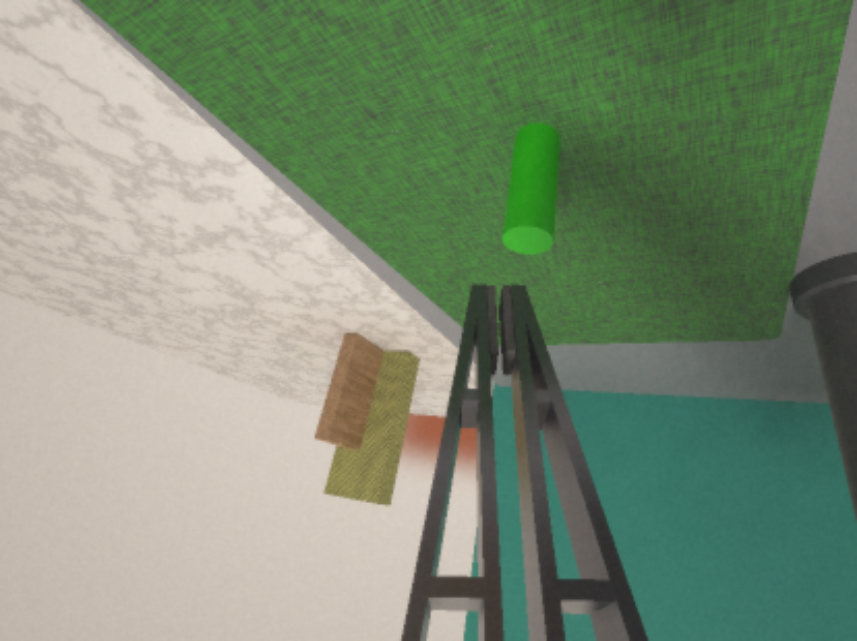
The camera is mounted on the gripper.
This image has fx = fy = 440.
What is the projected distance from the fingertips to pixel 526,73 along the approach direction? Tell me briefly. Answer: 15.7cm more.
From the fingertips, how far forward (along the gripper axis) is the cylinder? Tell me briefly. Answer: Close to 11.6cm.
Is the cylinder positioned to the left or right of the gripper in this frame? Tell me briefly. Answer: Right, no doubt.
